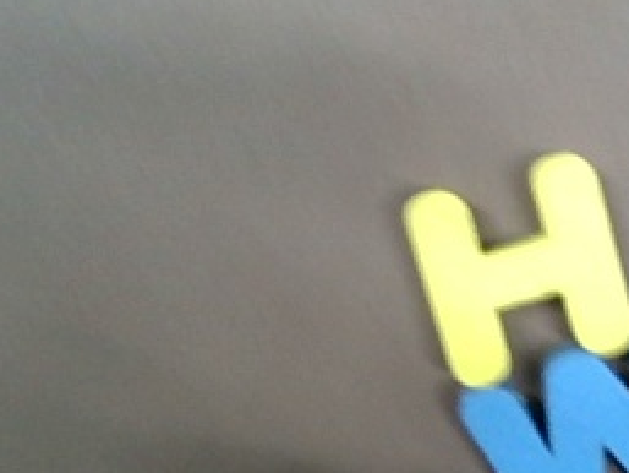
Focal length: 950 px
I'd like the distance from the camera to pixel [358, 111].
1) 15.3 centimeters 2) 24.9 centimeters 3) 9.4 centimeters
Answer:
1
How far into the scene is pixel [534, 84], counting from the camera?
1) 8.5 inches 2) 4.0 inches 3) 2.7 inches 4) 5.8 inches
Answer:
4
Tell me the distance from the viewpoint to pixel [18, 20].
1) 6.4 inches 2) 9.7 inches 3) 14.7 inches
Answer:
1
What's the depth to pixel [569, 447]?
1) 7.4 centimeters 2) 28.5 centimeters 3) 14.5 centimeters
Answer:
3
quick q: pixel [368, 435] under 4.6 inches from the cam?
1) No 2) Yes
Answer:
1
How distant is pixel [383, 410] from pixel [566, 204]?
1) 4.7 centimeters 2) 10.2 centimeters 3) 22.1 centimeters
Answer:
1
